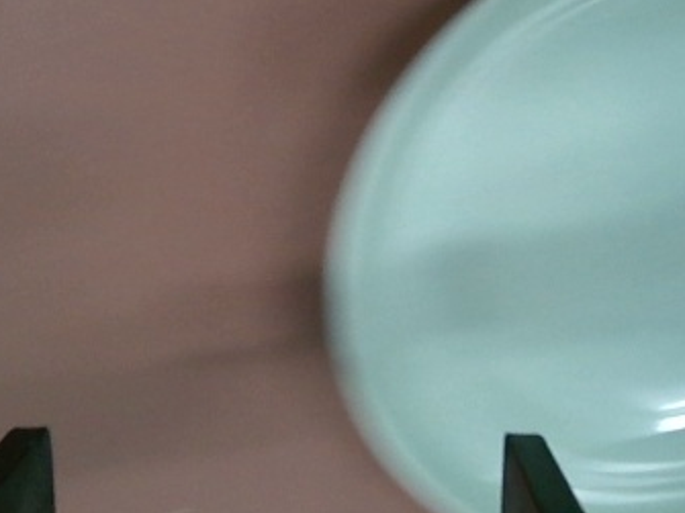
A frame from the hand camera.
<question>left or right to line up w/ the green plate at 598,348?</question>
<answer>right</answer>
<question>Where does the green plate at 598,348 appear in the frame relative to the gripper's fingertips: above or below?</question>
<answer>above</answer>
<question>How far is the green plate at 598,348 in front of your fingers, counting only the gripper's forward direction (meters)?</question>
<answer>0.074 meters</answer>
